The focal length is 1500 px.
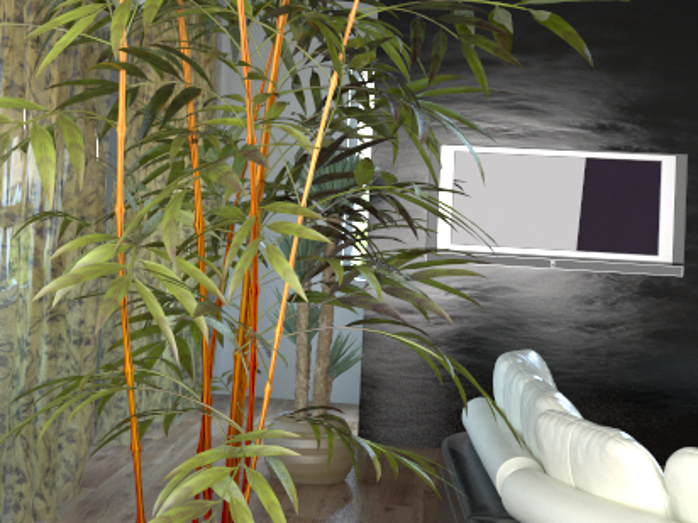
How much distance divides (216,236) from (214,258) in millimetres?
163

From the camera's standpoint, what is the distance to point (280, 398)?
392 inches

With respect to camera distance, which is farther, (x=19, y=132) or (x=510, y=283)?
(x=19, y=132)

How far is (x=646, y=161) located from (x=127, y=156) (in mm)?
8671

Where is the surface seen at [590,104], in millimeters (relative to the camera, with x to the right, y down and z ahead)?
(1285, -847, 8137)

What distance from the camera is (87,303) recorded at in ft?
41.6

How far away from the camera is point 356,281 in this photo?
991 cm

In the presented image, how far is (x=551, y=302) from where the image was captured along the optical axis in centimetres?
818

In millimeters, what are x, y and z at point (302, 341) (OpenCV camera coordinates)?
(-218, 363, 6991)

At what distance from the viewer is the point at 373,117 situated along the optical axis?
2.76m

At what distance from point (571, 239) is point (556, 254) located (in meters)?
0.11

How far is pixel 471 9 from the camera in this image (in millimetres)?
2397

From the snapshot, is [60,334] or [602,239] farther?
[60,334]

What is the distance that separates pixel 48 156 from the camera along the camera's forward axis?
2.19 metres

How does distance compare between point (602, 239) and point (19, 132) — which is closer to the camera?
point (602, 239)

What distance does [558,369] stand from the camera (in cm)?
819

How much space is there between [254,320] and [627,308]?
19.2ft

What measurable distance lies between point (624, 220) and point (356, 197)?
227 inches

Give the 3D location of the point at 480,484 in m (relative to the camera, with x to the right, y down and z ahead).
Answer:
(0.34, 0.59, 4.11)

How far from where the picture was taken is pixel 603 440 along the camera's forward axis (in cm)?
327

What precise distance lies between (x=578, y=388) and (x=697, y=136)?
4.83 feet
